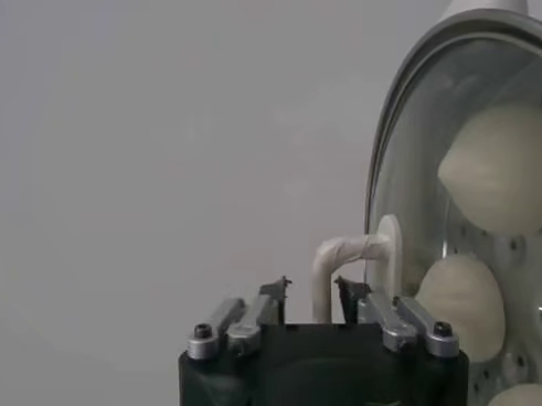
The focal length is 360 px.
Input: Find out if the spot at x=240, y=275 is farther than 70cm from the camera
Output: nope
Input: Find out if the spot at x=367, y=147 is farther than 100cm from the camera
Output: nope
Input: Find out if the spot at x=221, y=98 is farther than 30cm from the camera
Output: yep
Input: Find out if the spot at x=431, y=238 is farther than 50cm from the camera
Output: nope
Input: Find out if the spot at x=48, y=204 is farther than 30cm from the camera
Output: yep
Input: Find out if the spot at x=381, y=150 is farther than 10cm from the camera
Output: yep
